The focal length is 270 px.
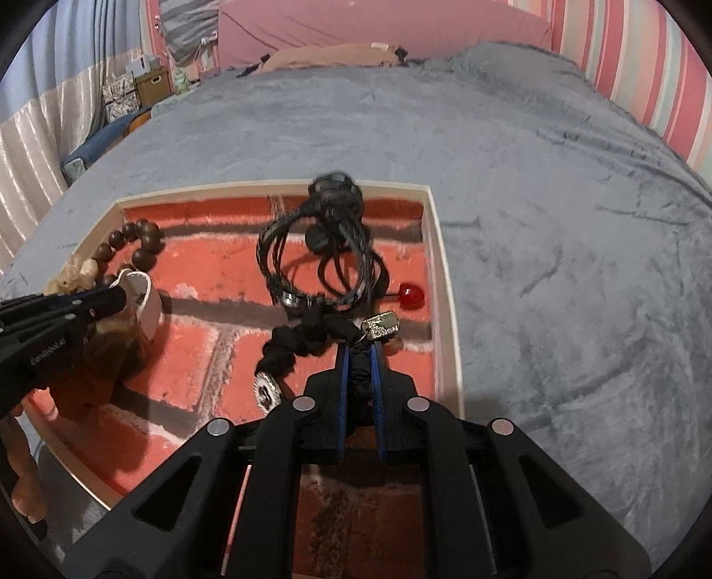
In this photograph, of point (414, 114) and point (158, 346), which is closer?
point (158, 346)

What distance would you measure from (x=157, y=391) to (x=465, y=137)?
46.3cm

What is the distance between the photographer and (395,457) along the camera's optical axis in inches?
2.51

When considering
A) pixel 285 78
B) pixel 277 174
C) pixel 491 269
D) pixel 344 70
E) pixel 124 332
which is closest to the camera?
pixel 124 332

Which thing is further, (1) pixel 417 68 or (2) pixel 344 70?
(1) pixel 417 68

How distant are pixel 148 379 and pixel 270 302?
0.097m

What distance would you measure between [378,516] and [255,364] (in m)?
0.101

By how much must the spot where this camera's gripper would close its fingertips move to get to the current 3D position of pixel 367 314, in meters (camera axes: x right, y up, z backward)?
(0.005, 0.019, -0.024)

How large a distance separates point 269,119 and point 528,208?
0.429 meters

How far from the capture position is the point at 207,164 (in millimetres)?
307

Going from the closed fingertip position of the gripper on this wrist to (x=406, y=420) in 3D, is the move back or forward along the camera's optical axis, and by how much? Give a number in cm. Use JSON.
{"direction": "back", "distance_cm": 5.6}

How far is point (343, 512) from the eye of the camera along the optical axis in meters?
0.092

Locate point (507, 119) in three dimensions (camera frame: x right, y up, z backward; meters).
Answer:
(0.330, 0.359, -0.455)

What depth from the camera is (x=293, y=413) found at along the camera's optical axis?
72mm

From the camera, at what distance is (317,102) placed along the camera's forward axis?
0.463m

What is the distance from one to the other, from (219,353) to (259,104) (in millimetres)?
576

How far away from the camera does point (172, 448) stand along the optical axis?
0.104m

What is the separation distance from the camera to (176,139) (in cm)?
40.5

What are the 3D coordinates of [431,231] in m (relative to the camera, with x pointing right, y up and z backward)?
(0.049, 0.034, -0.174)

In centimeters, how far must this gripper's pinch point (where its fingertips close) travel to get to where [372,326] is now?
1.8

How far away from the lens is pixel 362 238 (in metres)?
0.151

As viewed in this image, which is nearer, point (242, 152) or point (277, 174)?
point (277, 174)

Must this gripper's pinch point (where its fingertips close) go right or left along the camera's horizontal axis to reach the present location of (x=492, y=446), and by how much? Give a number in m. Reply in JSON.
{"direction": "right", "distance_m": 0.036}

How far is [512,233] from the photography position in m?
0.212

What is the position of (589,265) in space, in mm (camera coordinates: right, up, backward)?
(214, 17, -184)

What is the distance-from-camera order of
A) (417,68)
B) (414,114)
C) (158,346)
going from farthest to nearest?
(417,68), (414,114), (158,346)
